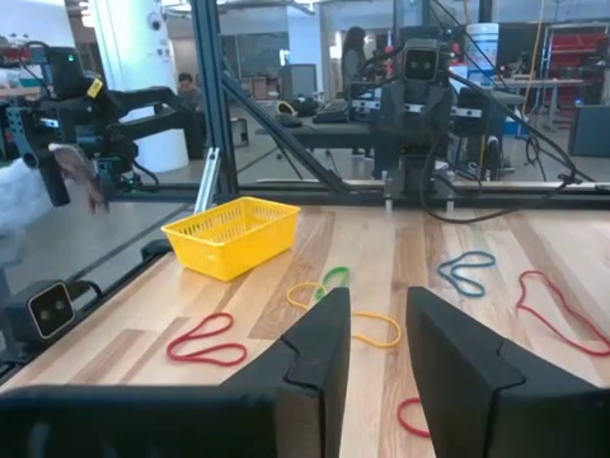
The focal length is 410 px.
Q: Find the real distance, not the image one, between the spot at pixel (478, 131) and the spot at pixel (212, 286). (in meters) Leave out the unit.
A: 0.406
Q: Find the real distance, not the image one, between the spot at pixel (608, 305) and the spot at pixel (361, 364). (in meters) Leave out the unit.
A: 0.272
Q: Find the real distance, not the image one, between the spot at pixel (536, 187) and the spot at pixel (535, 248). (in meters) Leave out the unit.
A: 0.253
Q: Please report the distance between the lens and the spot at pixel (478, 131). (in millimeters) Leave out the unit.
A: 554
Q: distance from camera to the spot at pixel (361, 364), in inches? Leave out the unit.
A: 13.9
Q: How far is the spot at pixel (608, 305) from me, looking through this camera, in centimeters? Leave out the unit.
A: 40.1
